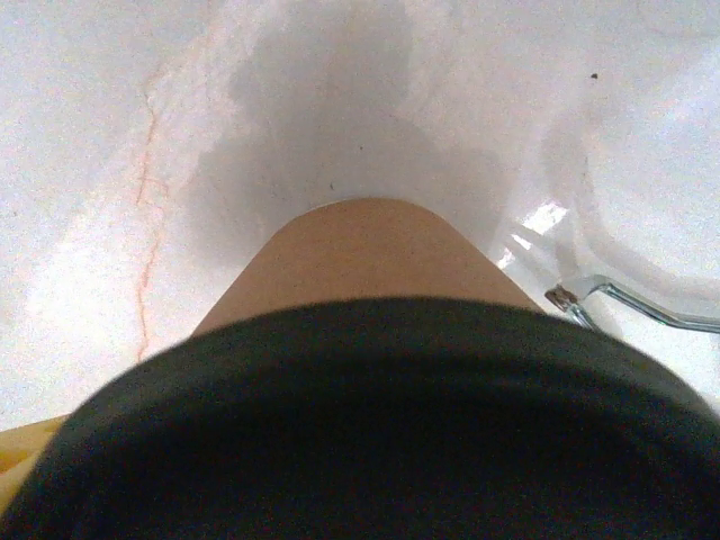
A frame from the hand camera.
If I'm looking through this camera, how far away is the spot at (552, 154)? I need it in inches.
4.6
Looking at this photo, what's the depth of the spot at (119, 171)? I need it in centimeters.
11.5
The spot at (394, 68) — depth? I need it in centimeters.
10.7
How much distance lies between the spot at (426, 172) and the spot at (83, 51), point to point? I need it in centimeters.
8.8
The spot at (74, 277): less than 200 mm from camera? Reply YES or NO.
YES.
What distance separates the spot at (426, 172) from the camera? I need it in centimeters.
11.8
